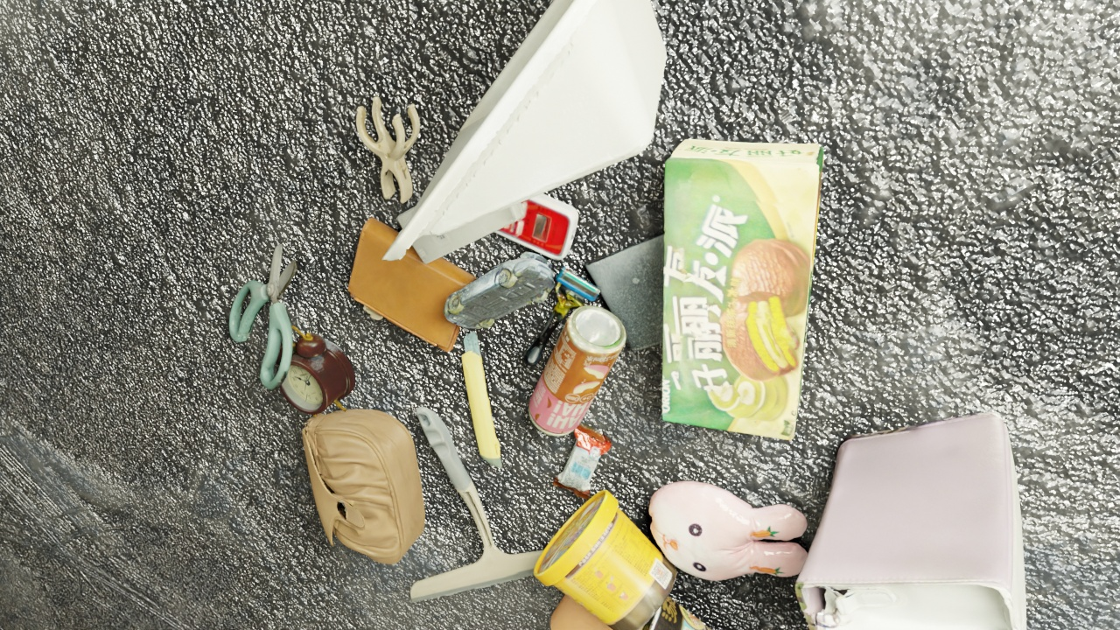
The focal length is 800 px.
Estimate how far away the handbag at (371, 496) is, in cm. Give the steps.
Edges: (377, 410), (377, 562)
True span ≈ 19.0 cm
Span in pixels = 562 - 410 = 152 px
Distance = focal length · true span / span in pixels = 800 · 19.0 / 152 = 100.0 cm
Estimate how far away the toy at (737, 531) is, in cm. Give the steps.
Edges: (648, 512), (807, 556)
True span ≈ 16.8 cm
Span in pixels = √((807 - 648)² + (556 - 512)²) = 165 px
Distance = focal length · true span / span in pixels = 800 · 16.8 / 165 = 81.5 cm
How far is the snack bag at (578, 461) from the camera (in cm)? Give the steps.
Edges: (596, 431), (570, 491)
True span ≈ 7.1 cm
Span in pixels = √((596 - 570)² + (491 - 431)²) = 65 px
Distance = focal length · true span / span in pixels = 800 · 7.1 / 65 = 87.4 cm
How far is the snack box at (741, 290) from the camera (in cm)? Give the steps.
Edges: (744, 142), (733, 432)
True span ≈ 23.7 cm
Span in pixels = √((744 - 733)² + (432 - 142)²) = 290 px
Distance = focal length · true span / span in pixels = 800 · 23.7 / 290 = 65.4 cm
